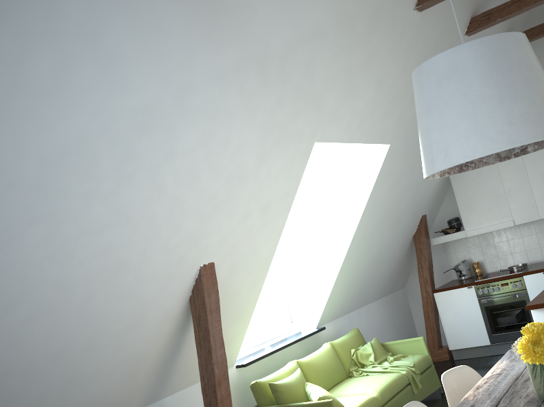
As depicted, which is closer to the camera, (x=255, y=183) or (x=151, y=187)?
(x=151, y=187)

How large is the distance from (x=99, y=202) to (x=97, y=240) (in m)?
0.24

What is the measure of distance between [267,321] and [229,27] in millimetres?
24899

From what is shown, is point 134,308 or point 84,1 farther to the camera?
point 134,308

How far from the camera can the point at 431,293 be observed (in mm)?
7752

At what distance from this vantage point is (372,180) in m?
6.10

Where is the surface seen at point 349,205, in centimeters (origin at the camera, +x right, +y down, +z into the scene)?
(80, 2, 627)

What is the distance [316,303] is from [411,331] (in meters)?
2.45

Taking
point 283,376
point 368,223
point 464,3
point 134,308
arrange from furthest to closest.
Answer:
1. point 368,223
2. point 464,3
3. point 283,376
4. point 134,308

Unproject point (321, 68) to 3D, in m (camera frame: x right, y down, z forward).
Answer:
(0.36, -0.97, 4.40)

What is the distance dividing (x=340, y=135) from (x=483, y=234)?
12.3ft

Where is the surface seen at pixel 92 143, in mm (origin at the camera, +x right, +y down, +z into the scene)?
(-897, -299, 3058)

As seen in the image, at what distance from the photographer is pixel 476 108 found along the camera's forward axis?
2.61 meters

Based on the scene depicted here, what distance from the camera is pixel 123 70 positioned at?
302 centimetres

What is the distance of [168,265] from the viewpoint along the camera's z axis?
4.00m

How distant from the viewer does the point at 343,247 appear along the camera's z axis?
6338 millimetres

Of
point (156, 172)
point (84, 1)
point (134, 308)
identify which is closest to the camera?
point (84, 1)

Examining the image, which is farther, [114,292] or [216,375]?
[216,375]

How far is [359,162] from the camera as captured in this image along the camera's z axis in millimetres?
6168

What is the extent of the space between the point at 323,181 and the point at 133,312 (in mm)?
3035

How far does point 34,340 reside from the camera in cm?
334

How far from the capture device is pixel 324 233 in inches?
254

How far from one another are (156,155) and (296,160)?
149 cm
